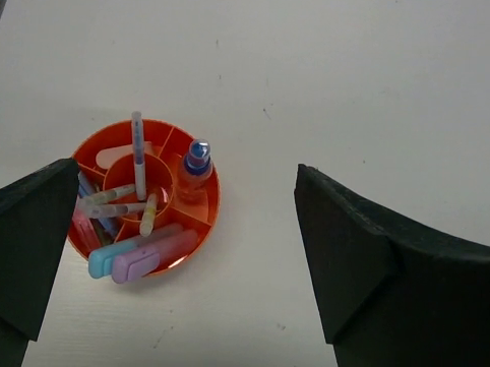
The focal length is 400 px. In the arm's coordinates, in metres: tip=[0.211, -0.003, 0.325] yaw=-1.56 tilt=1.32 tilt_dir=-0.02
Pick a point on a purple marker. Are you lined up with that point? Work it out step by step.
Purple marker: pixel (131, 265)
Spot straight below the gripper: (167, 251)
Error right in the image ≈ -0.029 m
Error up in the image ≈ -0.015 m
Image right, in the arm's axes = (cos(yaw), sin(yaw)) = (cos(-1.56), sin(-1.56)) = (0.011, -1.000)
Image up, in the arm's axes = (-sin(yaw), cos(yaw)) = (1.000, 0.011)
Move = error right * image right + error up * image up = -0.029 * (0.011, -1.000) + (-0.015) * (1.000, 0.011) = (-0.015, 0.029) m
Goal = tip + move = (0.211, -0.003) + (-0.015, 0.029) = (0.196, 0.026) m
Distance to move = sqrt((-0.015)^2 + 0.029^2) = 0.033 m
Lined up (within 0.02 m)? 0.033 >= 0.02, so no
